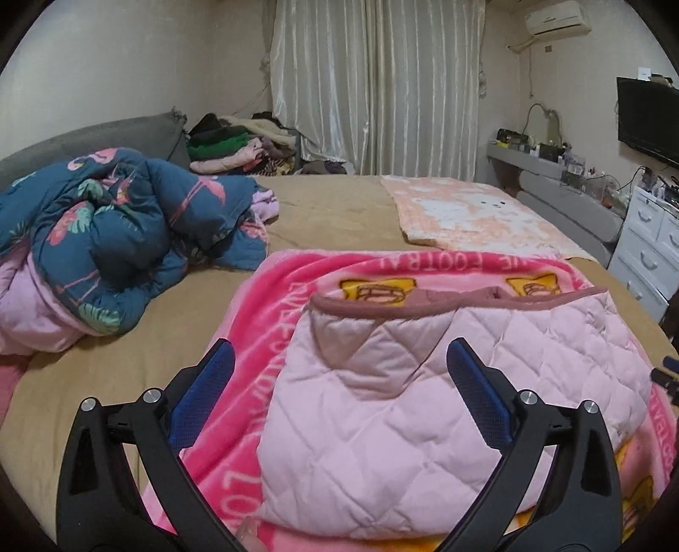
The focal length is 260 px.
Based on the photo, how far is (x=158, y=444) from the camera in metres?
0.043

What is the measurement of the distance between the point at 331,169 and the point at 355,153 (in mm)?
354

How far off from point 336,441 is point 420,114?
2688 mm

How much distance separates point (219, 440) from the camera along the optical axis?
0.252 meters

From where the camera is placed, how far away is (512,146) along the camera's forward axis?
79.83 inches

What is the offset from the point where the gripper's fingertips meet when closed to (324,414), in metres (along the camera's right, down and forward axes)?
(-0.014, 0.105, 0.097)

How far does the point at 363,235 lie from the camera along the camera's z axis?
2.575 feet

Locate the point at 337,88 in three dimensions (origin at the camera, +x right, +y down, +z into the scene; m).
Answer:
(-0.017, -1.737, 2.049)

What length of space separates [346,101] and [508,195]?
5.634 feet

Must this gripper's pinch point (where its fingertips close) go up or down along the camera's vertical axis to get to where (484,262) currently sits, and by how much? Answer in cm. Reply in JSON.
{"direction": "up", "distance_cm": 5.6}

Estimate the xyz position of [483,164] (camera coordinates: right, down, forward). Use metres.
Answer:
(1.576, -1.163, 2.379)

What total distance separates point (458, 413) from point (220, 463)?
273 millimetres

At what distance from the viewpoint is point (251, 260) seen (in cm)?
64.3

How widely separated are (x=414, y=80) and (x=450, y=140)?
2.379ft

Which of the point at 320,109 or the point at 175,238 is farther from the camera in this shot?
the point at 320,109

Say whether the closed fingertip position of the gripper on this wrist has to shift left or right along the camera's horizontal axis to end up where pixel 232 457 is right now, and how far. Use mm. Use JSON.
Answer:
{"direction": "left", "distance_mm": 127}

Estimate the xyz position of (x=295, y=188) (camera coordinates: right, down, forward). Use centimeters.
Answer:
(-22.3, -42.3, 128.8)

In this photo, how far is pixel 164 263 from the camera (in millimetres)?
566

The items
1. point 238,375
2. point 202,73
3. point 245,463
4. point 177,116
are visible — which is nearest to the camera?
point 245,463

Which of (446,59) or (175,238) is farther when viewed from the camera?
(446,59)

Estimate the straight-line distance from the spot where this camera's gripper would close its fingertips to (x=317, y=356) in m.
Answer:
0.168

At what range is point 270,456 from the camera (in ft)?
0.662

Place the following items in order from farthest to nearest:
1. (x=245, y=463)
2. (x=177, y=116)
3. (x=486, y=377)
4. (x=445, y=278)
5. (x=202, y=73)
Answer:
1. (x=202, y=73)
2. (x=177, y=116)
3. (x=445, y=278)
4. (x=245, y=463)
5. (x=486, y=377)

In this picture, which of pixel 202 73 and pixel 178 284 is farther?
pixel 202 73

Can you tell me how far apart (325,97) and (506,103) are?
1.958 meters

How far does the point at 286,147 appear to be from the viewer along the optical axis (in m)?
2.013

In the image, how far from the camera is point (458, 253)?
0.581m
